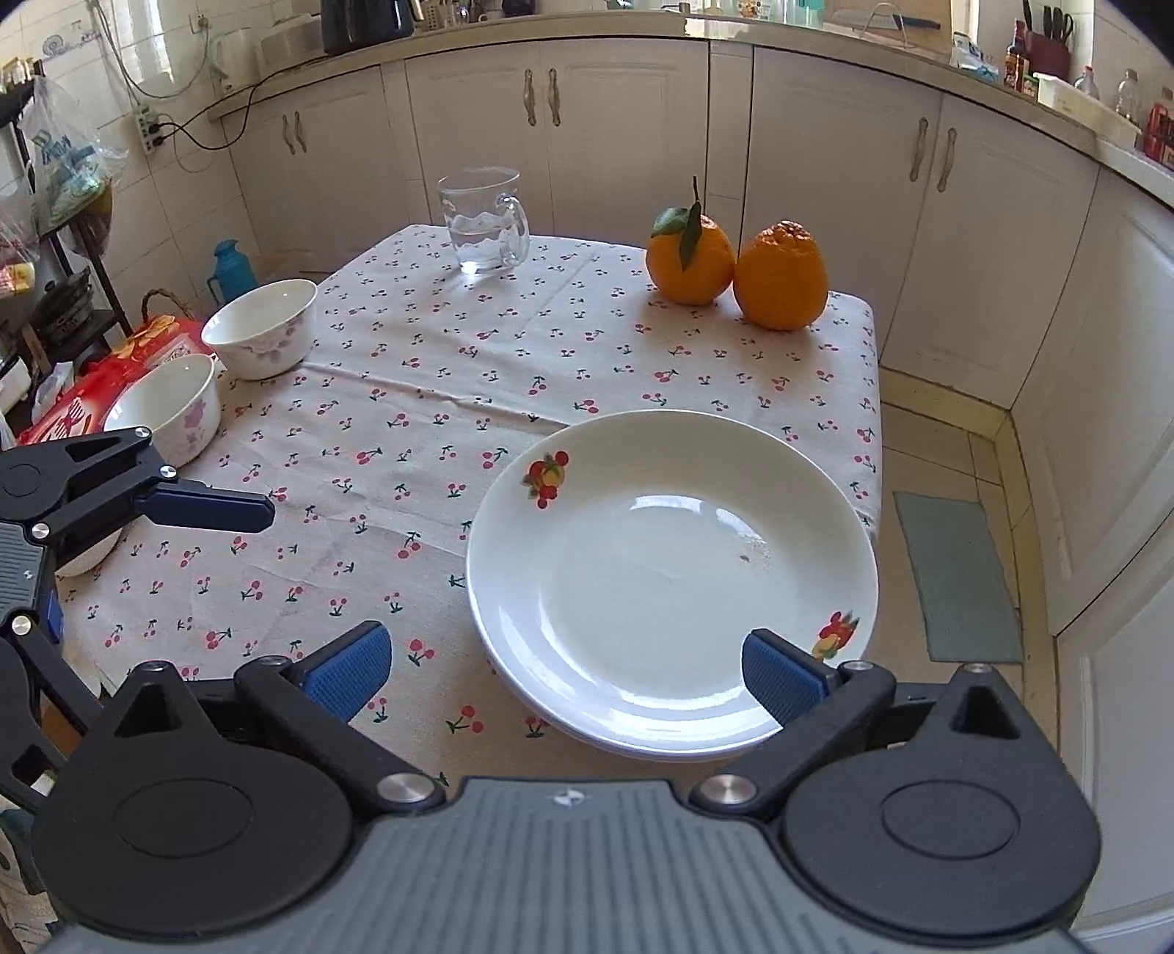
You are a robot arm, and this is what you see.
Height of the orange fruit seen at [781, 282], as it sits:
3.3 inches
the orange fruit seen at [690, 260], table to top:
3.3 inches
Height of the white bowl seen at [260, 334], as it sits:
2.2 inches
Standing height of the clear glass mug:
3.8 inches
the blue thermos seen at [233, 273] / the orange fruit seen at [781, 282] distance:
67.2 inches
